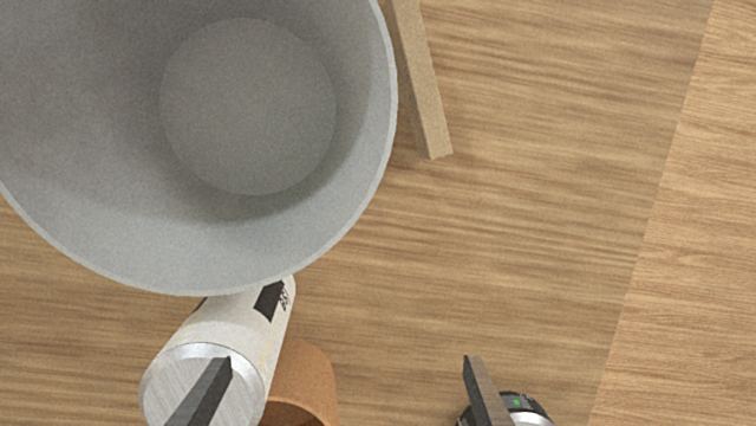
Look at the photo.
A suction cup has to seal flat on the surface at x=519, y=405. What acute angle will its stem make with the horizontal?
0 degrees
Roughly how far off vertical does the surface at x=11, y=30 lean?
10 degrees
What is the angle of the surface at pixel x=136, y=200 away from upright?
13 degrees
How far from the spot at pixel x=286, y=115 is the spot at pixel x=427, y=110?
97 millimetres
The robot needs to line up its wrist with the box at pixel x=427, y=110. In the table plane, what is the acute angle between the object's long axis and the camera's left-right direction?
75 degrees
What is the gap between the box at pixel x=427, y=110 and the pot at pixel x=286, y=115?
33 millimetres
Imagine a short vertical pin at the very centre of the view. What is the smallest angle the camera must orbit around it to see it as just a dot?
13 degrees
